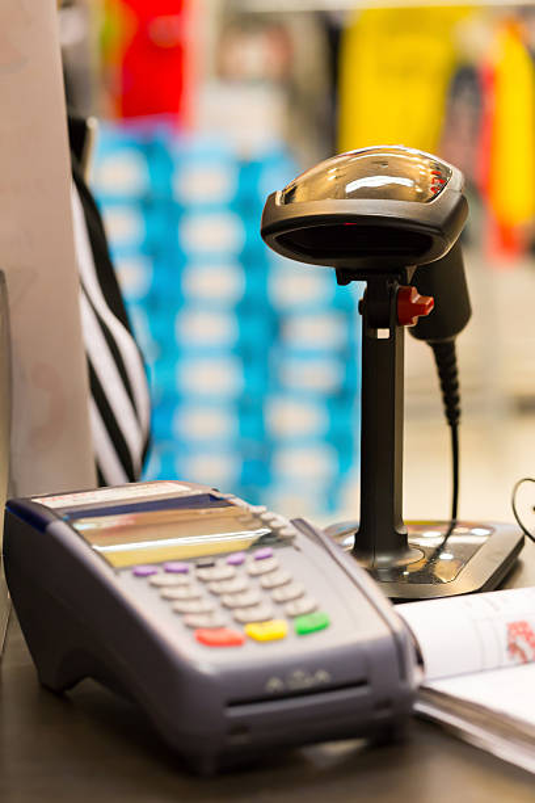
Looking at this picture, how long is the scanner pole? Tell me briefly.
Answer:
Maybe 129 millimeters.
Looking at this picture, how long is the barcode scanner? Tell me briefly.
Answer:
Maybe 198 millimeters.
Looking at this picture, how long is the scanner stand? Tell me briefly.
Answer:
Maybe 150 millimeters.
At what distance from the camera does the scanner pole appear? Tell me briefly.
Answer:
Approximately 757 millimeters.
